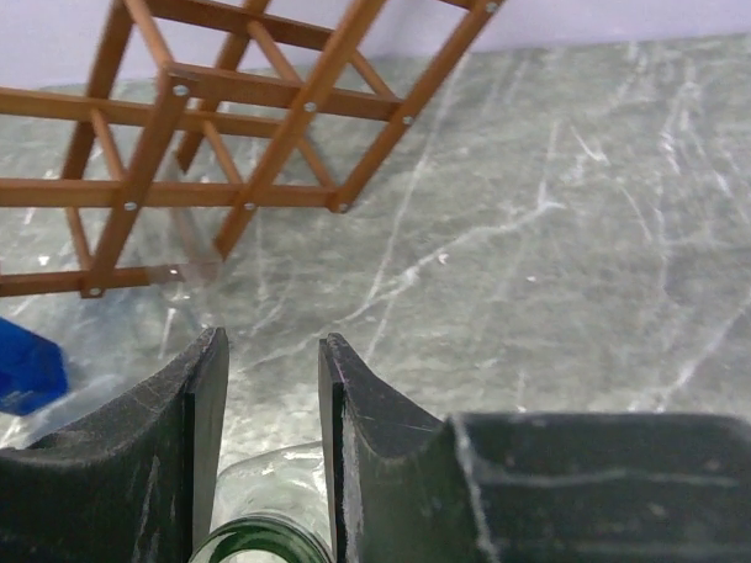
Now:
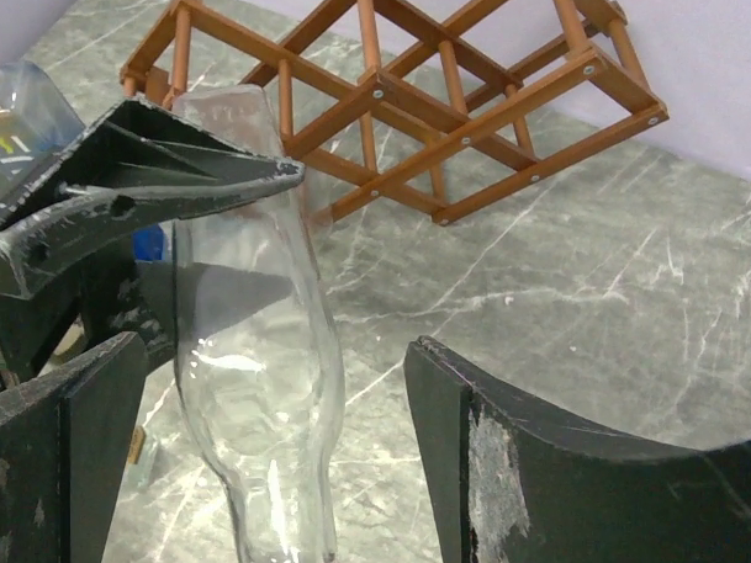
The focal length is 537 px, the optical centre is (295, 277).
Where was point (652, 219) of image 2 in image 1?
[549, 116]
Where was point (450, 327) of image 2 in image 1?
[394, 312]
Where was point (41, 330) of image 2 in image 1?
moved
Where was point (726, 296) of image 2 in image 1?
[657, 157]
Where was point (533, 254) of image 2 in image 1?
[447, 201]
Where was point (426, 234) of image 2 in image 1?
[330, 228]
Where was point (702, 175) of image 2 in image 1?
[576, 55]
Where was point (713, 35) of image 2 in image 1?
out of view
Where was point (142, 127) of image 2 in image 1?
moved
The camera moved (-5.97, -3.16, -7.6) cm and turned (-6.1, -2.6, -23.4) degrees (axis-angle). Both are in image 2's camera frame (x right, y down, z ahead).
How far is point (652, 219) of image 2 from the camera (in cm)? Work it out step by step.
Match in image 1: (549, 116)
Lens distortion: small
Without the rotation = (549, 116) rotated by (6.1, 2.6, 23.4) degrees = (644, 176)
Shift in y = 176 - 219 = -43 px
Pixels from centre = 176 - 277 = -101 px
Depth = (focal length · move down - pixels from centre · move ahead) / shift = (537 · (-3.16) - (-101) · (-7.6)) / (-43) = (-1696.92 - 767.6) / (-43) = -2464.52 / (-43) = 57.3 cm
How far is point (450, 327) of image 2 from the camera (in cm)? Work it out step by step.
Match in image 1: (394, 312)
Lens distortion: small
Without the rotation = (394, 312) rotated by (6.1, 2.6, 23.4) degrees = (408, 298)
Shift in x = 408 - 450 = -42 px
Pixels from centre = 408 - 295 = 113 px
Depth = (focal length · move right - pixels from centre · move ahead) / shift = (537 · (-5.97) - 113 · (-7.6)) / (-42) = (-3205.89 - (-858.8)) / (-42) = -2347.09 / (-42) = 55.9 cm
